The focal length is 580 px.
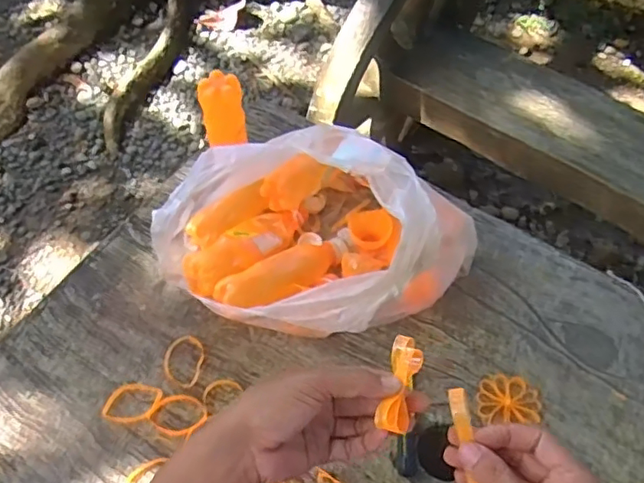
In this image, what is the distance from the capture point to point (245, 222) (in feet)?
2.34

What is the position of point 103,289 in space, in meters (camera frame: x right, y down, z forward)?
(-0.255, 0.056, 0.680)

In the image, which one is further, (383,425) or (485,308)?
(485,308)

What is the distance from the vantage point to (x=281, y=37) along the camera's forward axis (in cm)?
198.3

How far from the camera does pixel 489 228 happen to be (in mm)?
731

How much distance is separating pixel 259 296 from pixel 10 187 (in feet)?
4.34

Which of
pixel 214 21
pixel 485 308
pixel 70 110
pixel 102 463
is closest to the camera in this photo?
pixel 102 463

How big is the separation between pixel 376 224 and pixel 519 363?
0.745ft

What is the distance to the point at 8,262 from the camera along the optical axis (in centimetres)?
153.5

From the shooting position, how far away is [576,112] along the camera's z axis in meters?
1.20

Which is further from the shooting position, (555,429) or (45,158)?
(45,158)

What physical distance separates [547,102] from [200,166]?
0.86m

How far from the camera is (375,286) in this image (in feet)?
1.80

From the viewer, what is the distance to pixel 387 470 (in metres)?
0.59

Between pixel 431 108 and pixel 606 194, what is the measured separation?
0.37 metres

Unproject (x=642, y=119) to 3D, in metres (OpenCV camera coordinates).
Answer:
(0.658, -0.252, 1.201)

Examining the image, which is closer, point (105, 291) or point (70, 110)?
point (105, 291)

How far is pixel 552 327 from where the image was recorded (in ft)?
2.20

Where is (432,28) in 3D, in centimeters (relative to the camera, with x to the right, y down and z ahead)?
(25.2, -48.7, 133.6)

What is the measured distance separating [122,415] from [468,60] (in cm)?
103.3

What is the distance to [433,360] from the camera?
2.104 feet

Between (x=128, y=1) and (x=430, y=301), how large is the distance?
1.72 meters

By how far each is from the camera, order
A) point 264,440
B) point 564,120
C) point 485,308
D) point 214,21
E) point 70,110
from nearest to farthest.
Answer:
point 264,440
point 485,308
point 564,120
point 70,110
point 214,21
